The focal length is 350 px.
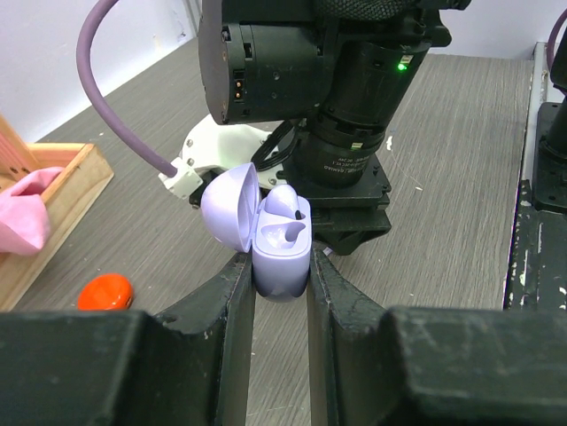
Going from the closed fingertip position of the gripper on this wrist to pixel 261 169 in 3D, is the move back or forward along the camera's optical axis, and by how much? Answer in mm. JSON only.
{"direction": "forward", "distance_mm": 87}

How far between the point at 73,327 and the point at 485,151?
1.554 ft

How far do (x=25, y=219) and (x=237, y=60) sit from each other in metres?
0.308

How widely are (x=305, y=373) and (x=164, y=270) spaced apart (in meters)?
0.178

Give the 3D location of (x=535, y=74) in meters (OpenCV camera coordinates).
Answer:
(0.378, -0.209, 0.515)

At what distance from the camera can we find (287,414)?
251mm

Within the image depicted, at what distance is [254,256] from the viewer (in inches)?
4.56

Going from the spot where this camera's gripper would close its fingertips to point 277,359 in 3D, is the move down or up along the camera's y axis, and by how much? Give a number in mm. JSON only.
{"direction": "down", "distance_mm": 100}

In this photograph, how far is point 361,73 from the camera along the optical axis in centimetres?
17.4

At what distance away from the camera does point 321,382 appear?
0.086 m

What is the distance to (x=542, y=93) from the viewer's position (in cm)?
48.0

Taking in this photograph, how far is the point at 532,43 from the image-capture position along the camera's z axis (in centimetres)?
59.5

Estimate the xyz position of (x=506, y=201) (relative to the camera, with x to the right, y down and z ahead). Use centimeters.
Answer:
(23.3, -1.4, 36.0)

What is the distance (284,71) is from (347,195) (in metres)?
0.107

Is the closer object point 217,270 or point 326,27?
point 326,27

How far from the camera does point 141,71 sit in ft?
2.431

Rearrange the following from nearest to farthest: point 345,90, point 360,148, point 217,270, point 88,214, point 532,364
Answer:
point 532,364 < point 345,90 < point 360,148 < point 217,270 < point 88,214

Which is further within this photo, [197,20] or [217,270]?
[197,20]

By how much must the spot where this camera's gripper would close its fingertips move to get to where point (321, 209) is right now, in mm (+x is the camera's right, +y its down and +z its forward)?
(29, -20, 98)

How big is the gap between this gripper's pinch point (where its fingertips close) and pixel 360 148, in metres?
0.097

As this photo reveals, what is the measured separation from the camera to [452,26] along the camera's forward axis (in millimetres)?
620

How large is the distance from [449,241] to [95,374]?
1.156 ft

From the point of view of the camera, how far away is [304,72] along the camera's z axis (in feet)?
0.523

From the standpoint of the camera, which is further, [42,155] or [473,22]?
[473,22]

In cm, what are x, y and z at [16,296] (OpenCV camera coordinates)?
(-27.5, 8.5, 35.3)

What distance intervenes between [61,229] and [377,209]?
1.181ft

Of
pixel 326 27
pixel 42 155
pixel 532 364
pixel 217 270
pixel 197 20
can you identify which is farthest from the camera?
pixel 197 20
